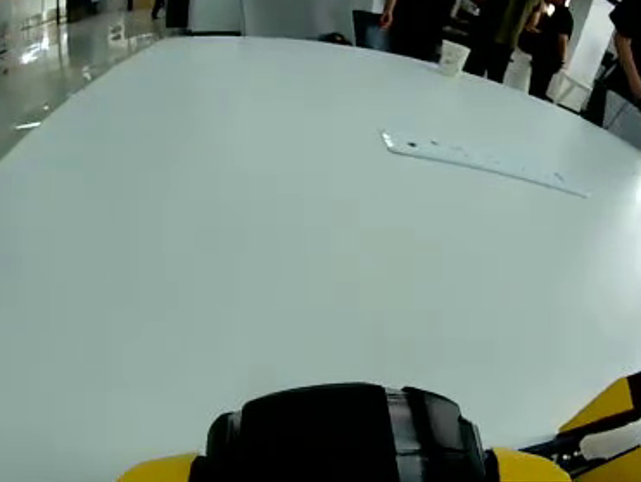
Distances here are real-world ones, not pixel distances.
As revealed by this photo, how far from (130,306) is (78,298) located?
0.134ft

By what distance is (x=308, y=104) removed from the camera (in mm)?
454

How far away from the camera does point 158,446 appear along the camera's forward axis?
13.5 centimetres

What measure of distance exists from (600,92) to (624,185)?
0.836 metres

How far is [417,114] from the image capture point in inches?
19.41

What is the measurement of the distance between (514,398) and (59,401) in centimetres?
25.3

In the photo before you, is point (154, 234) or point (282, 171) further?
point (282, 171)

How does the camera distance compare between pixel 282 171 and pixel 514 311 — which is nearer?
pixel 514 311

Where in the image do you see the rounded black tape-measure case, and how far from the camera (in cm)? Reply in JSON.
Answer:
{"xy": [325, 429], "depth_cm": 7.0}

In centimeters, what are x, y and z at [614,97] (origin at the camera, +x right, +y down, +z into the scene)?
(101.6, -56.2, 91.1)

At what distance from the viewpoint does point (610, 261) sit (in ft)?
0.994

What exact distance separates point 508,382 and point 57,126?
0.555 m

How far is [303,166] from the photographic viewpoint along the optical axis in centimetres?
32.8

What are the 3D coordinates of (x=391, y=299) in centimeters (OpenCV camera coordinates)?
(4.4, 3.6, 22.0)

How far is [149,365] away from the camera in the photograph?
16.7 cm

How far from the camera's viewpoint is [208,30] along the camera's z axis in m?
4.028

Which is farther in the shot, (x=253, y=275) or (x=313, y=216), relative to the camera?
(x=313, y=216)

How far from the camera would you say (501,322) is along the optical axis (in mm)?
217
